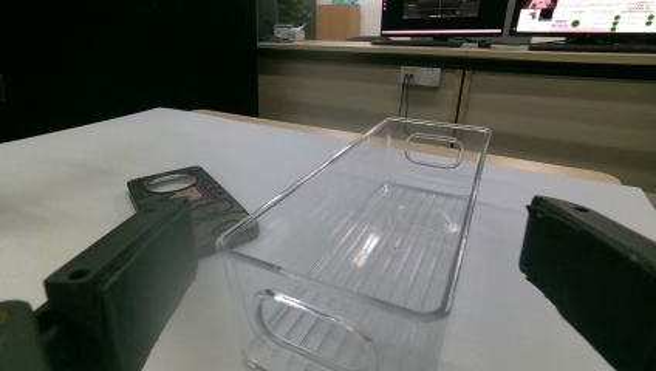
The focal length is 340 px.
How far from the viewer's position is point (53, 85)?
3.679 feet

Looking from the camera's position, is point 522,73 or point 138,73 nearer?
point 522,73

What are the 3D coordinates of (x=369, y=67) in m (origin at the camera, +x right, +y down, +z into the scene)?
(0.188, -0.533, 1.522)

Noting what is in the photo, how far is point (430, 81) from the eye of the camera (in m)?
1.41

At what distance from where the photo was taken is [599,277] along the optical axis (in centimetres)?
6.2

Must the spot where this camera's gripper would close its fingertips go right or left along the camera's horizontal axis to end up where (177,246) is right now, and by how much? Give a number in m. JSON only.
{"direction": "left", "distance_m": 0.044}

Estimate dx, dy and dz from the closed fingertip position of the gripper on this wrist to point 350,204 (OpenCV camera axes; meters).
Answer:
(0.011, 0.010, 0.173)

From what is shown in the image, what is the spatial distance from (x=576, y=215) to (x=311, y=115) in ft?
5.72

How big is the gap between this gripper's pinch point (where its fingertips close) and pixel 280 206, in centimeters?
8.2

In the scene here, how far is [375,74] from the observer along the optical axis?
60.02 inches

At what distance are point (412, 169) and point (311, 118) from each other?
4.829 ft

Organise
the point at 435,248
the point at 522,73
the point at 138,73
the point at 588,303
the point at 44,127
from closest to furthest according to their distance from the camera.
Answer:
the point at 588,303
the point at 435,248
the point at 44,127
the point at 522,73
the point at 138,73

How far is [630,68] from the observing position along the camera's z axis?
3.597 feet

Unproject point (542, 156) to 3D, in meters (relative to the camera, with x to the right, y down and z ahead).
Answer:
(0.871, -0.113, 1.355)

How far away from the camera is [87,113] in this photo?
122.8 centimetres

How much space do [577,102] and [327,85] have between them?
40.76 inches

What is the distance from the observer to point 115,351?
0.189 ft

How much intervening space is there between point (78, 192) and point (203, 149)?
162 millimetres

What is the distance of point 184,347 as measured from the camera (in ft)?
0.60

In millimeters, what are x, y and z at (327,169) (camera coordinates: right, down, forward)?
(0, -11, 229)

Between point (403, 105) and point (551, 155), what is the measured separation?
632mm

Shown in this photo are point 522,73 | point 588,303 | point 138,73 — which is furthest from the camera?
point 138,73

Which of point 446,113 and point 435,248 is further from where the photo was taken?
point 446,113

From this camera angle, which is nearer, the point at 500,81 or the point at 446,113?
the point at 500,81

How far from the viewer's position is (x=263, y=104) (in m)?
1.89

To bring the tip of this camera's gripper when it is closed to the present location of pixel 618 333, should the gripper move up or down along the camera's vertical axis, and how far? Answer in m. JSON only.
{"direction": "down", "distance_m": 0.020}

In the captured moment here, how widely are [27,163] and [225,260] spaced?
45.0 centimetres
